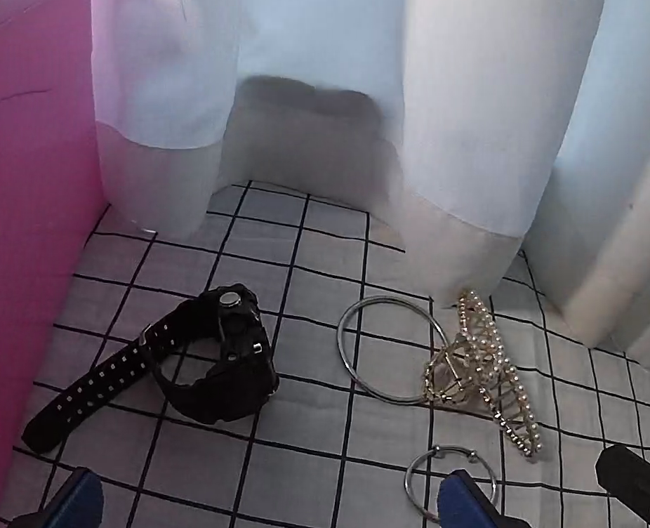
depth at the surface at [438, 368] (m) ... 0.244
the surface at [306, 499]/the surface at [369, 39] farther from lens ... surface at [369, 39]
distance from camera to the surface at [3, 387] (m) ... 0.153
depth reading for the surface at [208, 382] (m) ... 0.167
